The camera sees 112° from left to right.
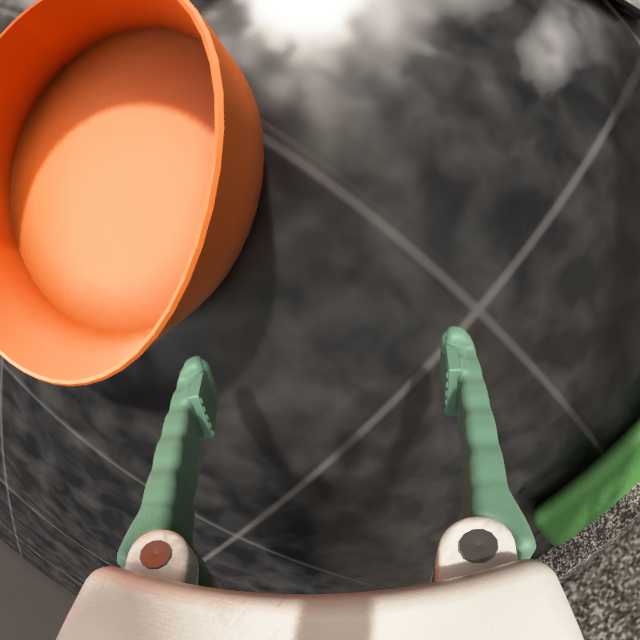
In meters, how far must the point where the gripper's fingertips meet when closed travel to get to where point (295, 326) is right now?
0.06

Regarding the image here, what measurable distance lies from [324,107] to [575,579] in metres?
0.71

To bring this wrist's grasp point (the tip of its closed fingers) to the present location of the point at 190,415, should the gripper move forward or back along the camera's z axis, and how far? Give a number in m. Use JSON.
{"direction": "back", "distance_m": 0.041}

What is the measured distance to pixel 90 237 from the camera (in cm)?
20.8

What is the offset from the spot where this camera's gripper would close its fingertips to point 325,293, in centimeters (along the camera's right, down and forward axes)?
(0.1, -4.5, 4.8)

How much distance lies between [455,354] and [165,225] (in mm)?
200

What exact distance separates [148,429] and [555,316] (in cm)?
37.9

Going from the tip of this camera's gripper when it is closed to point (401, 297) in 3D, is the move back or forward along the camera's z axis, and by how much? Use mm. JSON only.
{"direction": "forward", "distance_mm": 47}

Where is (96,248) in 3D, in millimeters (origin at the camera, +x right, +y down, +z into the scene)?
(-176, -56, 211)

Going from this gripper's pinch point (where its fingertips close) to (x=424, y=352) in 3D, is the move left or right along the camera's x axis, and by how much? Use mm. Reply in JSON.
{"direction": "right", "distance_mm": 76}

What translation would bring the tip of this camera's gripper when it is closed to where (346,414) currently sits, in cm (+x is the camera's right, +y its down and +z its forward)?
(1.9, 5.0, 8.1)

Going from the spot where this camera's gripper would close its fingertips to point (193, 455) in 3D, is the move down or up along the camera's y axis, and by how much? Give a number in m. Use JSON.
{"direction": "down", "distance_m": 0.030}

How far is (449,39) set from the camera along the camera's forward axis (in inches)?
6.18

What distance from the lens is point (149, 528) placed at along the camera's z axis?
0.229ft

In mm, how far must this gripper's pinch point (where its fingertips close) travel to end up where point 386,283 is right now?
80

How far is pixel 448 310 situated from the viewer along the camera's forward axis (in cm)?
22.4

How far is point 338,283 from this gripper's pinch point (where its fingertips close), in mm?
69

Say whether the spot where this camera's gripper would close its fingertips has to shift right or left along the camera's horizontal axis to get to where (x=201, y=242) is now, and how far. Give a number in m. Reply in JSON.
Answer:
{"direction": "left", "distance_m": 0.053}

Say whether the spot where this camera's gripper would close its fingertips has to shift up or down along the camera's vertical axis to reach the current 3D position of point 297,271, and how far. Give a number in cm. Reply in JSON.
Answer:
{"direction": "up", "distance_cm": 5.9}

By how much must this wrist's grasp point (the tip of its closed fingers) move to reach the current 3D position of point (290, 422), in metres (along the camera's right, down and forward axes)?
(-0.027, 0.058, 0.085)
